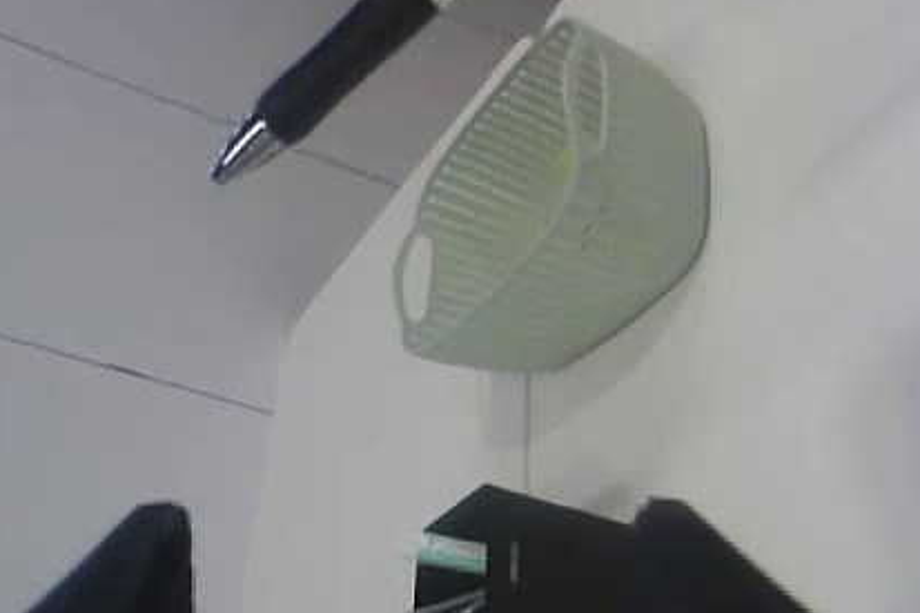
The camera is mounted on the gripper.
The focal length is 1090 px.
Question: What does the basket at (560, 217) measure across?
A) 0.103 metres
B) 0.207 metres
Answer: B

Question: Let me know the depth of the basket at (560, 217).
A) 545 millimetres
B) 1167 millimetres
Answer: A

